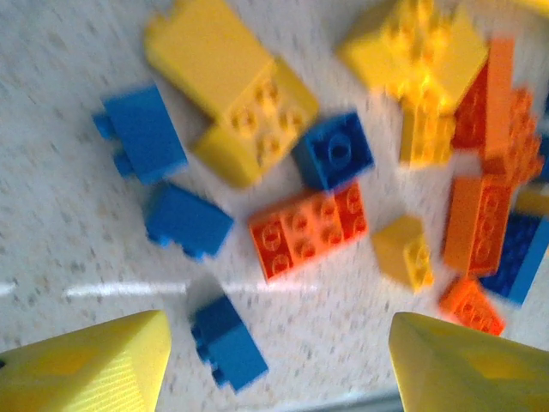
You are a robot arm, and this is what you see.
If I tell the robot to shift its gripper rightward in the camera frame, will that help it reach the blue lego located at (x=135, y=118)? -> no
If you pan a magnifier downward starting at the photo's top edge, which of the yellow lego located at (x=401, y=248) or the blue lego located at (x=135, y=118) does it pass over first? -> the blue lego
Would pulling the blue lego located at (x=135, y=118) to the right bring it closer to the centre of the photo? -> yes
Gust hitting the blue brick located at (x=180, y=218) on its centre-facing side: would it move right or left in the photo? -> left
Scanning this photo from top to bottom, which do you reach first, the blue brick located at (x=180, y=218) or the blue lego located at (x=135, y=118)? -> the blue lego
If a rail moved the gripper sideways until it reached the yellow lego located at (x=401, y=248), would it carry the gripper left or right in the camera image? -> right
